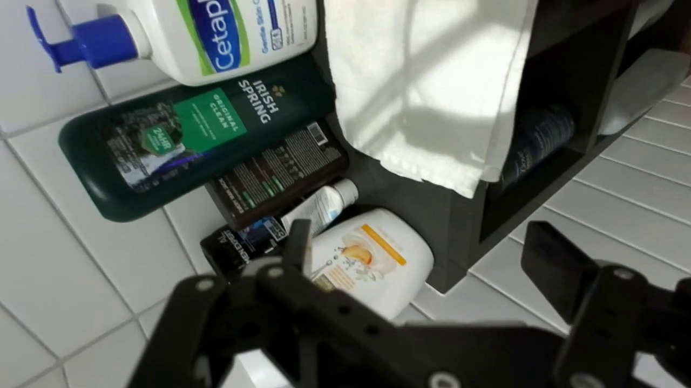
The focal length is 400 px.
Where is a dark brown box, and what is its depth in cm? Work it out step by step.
Position in the image: (280, 175)
Edge pixels: (220, 212), (332, 142)
Size in pixels = sqrt((332 - 220)^2 + (212 - 142)^2) = 132 px
Actual size: about 13.4 cm
Distance = focal length * actual size / size in pixels = 400 * 13.4 / 132 = 40.6 cm
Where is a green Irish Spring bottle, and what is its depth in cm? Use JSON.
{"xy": [189, 139], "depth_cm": 31.6}
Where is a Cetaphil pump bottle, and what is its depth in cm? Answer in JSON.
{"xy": [242, 33], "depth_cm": 31.2}
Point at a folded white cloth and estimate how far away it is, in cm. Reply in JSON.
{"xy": [421, 86], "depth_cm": 28.4}
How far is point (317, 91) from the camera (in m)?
0.384
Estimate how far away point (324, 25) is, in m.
0.355
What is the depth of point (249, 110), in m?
0.344
